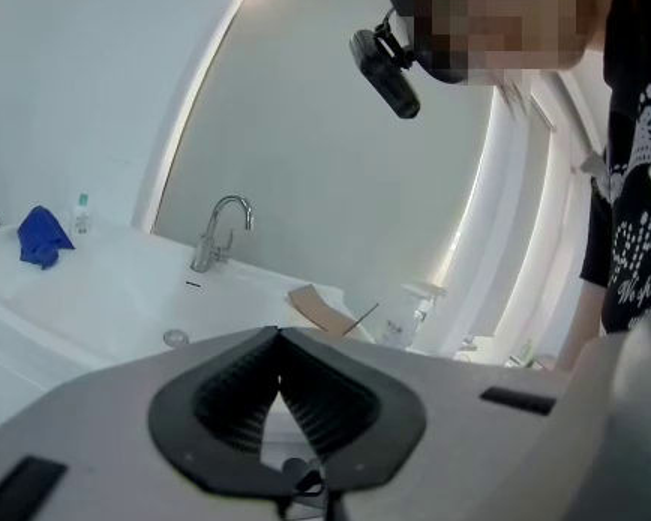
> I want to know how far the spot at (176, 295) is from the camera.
about 50.8 cm
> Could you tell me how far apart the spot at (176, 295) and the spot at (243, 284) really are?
about 20.9 cm
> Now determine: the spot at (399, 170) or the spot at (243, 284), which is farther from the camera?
the spot at (399, 170)
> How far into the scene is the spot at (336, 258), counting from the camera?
about 107.4 cm
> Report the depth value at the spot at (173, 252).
about 59.5 cm
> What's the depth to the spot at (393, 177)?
about 106.0 cm
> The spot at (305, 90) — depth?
about 77.4 cm
